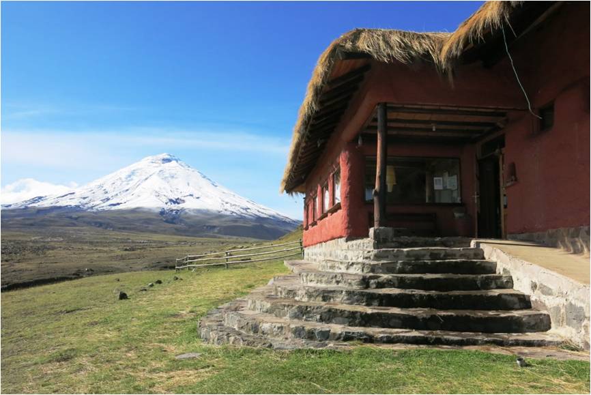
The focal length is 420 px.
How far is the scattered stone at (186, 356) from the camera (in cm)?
444.1
